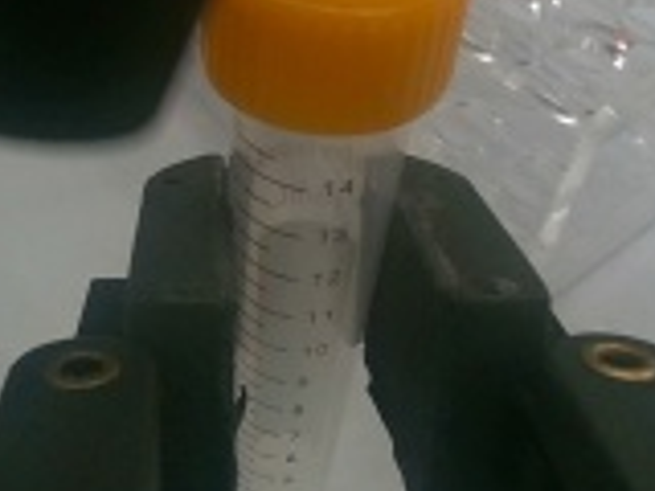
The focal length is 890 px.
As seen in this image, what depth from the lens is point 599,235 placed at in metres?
0.249

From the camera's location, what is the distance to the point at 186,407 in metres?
0.069

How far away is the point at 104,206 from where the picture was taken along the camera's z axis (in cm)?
24.8

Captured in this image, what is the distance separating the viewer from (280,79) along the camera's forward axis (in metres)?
0.064

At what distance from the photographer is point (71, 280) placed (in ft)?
0.764

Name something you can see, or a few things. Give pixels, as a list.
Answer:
- tube (304, 366)

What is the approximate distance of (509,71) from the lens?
193 millimetres

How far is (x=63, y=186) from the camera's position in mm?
252
